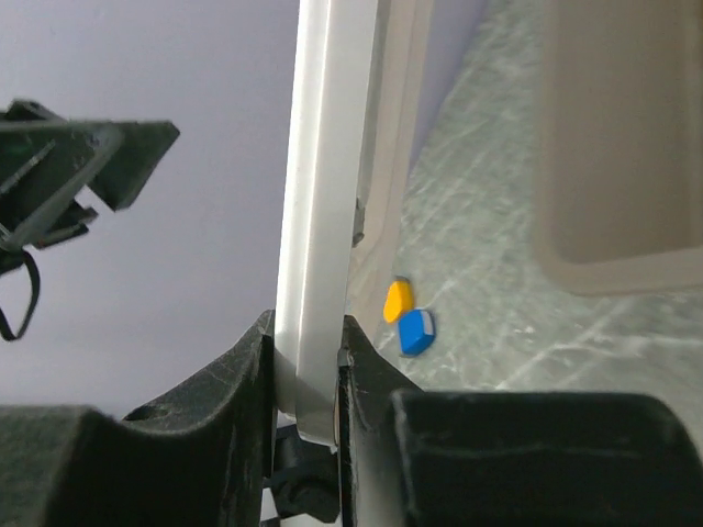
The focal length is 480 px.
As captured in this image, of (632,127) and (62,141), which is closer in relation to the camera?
(62,141)

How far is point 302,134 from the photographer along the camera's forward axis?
10.0 centimetres

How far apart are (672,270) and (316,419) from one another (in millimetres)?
136

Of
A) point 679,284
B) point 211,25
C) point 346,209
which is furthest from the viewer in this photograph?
point 211,25

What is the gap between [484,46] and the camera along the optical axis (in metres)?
0.56

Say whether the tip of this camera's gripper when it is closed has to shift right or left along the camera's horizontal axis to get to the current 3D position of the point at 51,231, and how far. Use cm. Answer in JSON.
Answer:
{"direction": "left", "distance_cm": 16.3}

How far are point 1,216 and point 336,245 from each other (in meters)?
0.23

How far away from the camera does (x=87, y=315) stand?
0.66 m

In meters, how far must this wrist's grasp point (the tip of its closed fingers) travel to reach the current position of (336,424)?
0.04

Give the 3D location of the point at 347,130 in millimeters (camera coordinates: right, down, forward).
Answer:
(-1, -28, 99)

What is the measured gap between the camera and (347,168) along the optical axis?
101mm

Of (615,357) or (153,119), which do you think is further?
(153,119)

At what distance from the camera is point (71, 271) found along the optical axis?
623 millimetres

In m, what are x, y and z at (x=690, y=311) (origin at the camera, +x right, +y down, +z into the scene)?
(0.208, 0.029, 0.300)

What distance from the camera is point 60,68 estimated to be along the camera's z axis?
1.650 feet

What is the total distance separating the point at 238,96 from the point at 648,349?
488 mm

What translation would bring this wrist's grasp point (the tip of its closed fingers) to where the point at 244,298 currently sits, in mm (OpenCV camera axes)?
(-150, 34, 565)

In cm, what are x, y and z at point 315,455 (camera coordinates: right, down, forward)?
(-3.7, 19.5, 48.4)

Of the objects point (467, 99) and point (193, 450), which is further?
point (467, 99)

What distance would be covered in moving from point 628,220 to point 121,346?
0.68 m

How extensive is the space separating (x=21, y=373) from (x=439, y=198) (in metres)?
0.65

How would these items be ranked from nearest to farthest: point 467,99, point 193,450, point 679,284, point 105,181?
point 193,450 → point 679,284 → point 105,181 → point 467,99

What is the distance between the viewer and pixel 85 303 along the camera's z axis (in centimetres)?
65.0

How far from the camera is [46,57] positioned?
49.4 cm

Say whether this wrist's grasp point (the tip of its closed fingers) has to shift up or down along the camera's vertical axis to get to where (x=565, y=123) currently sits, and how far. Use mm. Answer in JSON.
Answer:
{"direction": "up", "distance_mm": 89}

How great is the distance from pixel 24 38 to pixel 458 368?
1.861 feet

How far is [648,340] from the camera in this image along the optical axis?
0.32 meters
